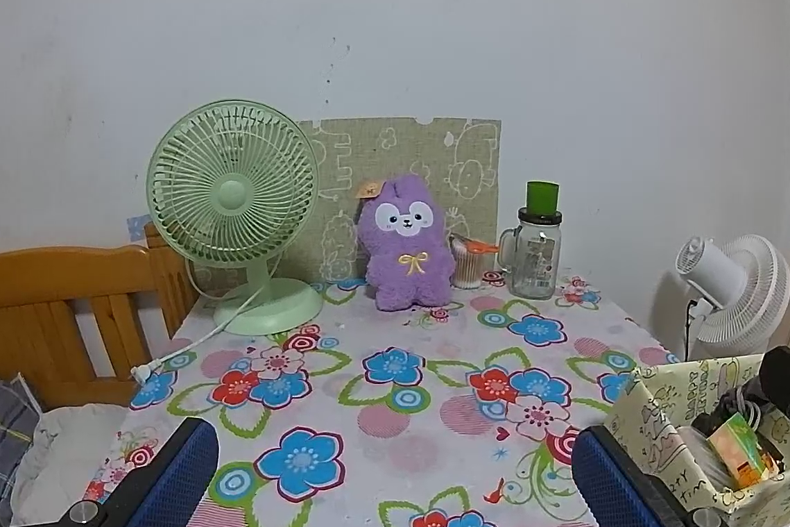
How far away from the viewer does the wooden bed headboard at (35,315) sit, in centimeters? 66.3
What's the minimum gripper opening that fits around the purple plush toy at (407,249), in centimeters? 13.0
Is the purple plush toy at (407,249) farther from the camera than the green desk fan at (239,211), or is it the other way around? purple plush toy
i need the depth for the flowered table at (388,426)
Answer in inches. 16.5
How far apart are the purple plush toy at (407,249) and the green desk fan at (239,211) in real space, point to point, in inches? 10.4
